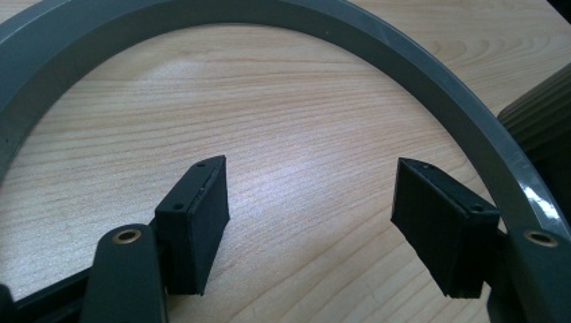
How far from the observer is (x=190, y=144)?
114 mm

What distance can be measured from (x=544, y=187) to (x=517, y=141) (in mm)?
41

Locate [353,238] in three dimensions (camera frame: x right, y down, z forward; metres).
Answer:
(0.028, 0.032, 0.123)

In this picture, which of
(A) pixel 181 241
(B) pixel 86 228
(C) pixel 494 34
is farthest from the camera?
(C) pixel 494 34

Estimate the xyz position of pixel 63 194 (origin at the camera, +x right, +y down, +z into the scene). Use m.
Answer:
(-0.069, 0.010, 0.090)

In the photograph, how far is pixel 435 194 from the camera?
7.5 centimetres

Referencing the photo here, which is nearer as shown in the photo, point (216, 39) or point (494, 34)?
point (216, 39)

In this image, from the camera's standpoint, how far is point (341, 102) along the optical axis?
6.30 inches

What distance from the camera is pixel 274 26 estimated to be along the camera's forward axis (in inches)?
6.62

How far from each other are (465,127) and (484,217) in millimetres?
138

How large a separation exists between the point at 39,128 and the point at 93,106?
18 mm

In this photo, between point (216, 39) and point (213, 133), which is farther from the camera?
point (216, 39)

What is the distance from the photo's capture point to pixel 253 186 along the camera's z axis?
11.6 centimetres

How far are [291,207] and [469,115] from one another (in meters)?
0.13

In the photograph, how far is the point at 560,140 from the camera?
0.544ft

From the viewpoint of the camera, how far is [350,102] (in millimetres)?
163

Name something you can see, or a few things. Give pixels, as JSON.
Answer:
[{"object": "grey ring", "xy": [377, 46]}]

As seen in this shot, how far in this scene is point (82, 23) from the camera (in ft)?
0.30
